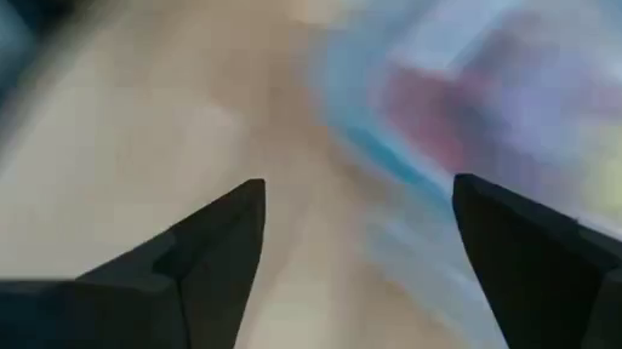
- How far does the tub near x=521, y=106 sit to either side of the jaws? Round it.
- right: 13 cm
- Suppose you drive the end effector forward by 29 cm. Would you still come up short of the tub near x=521, y=106? Reply YES or NO.
- NO
